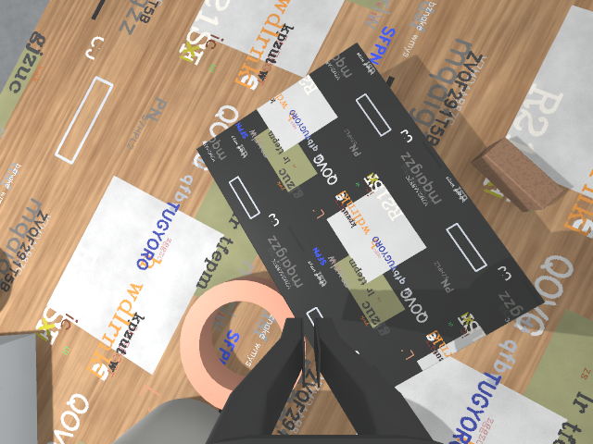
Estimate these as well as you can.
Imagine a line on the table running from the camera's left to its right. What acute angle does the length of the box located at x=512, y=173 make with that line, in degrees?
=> 48
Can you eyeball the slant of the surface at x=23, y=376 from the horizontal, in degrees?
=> 90
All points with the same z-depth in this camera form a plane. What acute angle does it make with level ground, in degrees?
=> 8
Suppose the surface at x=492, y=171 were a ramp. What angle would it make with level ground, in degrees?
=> 90
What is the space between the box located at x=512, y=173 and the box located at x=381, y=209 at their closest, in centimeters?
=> 5.2
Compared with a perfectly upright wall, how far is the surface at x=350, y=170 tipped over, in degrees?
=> 90
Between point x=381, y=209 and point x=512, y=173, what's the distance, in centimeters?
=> 12.4
